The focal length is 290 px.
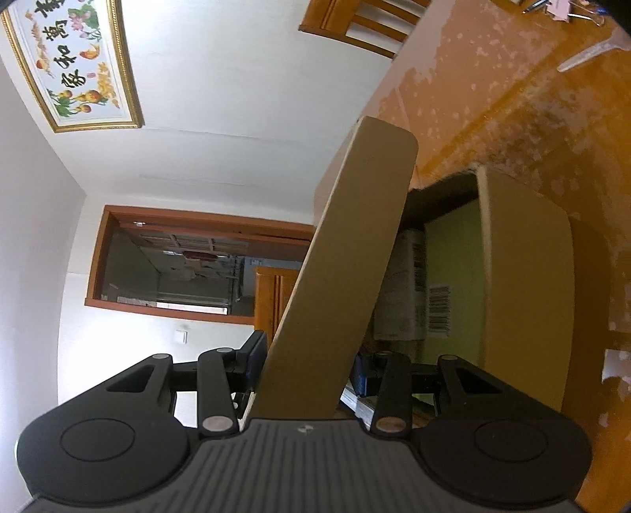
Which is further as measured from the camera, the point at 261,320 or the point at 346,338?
the point at 261,320

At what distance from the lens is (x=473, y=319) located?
159 mm

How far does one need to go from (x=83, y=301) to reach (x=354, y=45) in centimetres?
243.3

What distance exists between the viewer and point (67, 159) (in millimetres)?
1485

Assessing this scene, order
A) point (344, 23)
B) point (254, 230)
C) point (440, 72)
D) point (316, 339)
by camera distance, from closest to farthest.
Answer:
1. point (316, 339)
2. point (440, 72)
3. point (344, 23)
4. point (254, 230)

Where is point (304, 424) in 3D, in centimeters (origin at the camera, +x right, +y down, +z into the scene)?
(0.0, 3.4, 5.9)

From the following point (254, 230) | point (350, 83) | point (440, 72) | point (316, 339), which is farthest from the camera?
point (254, 230)

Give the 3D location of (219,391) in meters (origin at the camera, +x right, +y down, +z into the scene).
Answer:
(-0.023, 0.032, 0.071)

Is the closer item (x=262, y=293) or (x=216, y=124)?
(x=262, y=293)

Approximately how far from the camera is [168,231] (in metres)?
2.48

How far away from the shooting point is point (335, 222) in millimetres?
119

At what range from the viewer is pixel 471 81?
246 millimetres

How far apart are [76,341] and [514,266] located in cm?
257.9

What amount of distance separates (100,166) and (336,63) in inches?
68.83

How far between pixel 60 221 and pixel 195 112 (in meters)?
1.47

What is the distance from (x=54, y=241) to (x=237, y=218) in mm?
1536

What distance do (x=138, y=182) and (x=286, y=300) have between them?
5.709ft

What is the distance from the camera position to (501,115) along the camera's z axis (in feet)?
0.69

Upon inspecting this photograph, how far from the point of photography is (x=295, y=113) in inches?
50.01

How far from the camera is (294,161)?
1.67 m

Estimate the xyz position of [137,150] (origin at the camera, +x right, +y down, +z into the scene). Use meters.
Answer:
(-1.058, -0.760, 1.535)

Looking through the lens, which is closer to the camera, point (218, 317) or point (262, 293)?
point (262, 293)

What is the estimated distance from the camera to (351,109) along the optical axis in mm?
1200
